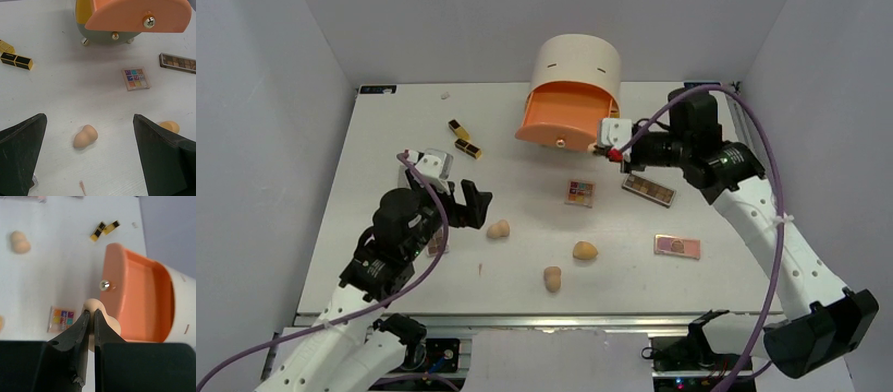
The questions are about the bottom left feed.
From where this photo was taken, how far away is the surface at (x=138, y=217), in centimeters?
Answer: 73.0 cm.
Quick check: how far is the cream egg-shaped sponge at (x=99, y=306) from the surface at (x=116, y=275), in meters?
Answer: 0.142 m.
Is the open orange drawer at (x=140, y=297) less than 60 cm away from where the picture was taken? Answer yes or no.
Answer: Yes.
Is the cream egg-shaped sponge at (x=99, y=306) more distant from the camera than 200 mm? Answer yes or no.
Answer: No.
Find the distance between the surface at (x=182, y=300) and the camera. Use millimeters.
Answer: 327 mm.
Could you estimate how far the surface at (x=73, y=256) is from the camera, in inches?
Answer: 19.9 in.
